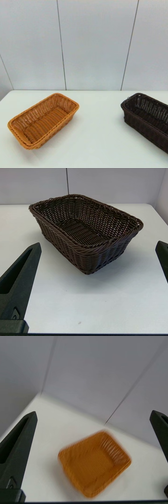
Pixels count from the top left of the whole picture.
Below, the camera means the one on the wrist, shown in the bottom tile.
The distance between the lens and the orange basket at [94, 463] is 0.68 metres.
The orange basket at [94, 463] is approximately 0.20 metres in width.
